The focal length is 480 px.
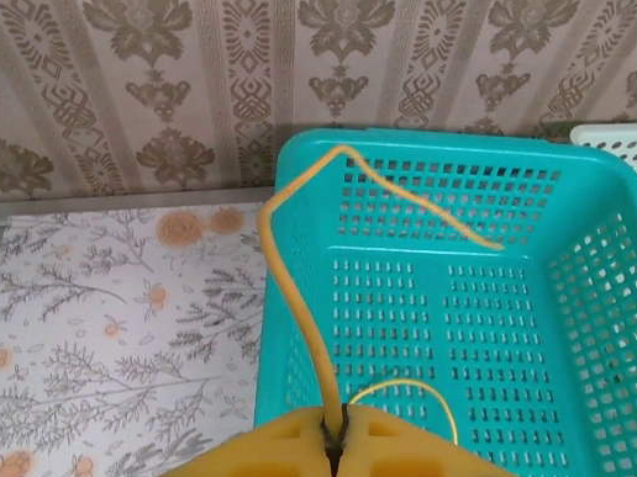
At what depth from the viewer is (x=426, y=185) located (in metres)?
0.377

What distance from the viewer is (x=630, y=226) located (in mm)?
333

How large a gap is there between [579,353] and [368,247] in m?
0.184

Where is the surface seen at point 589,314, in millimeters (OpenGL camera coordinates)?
(203, -57, -353)

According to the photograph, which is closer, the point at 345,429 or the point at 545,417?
the point at 345,429

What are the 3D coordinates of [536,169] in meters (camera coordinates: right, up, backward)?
(0.165, 0.052, -0.363)

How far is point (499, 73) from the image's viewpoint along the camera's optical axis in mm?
403

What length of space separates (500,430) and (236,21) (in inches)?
13.61

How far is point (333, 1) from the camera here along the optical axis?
13.22 inches

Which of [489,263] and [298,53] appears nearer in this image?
[298,53]

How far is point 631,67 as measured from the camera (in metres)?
0.414

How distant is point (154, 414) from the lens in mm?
334

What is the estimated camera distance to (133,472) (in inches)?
12.31

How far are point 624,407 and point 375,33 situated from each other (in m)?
0.313

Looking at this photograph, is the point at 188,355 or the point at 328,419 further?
the point at 188,355

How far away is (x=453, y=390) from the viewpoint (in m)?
0.353

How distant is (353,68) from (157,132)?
0.173 meters

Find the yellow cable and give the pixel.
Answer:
(299, 314)

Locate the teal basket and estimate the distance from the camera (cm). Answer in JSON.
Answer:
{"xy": [616, 329], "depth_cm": 33.7}
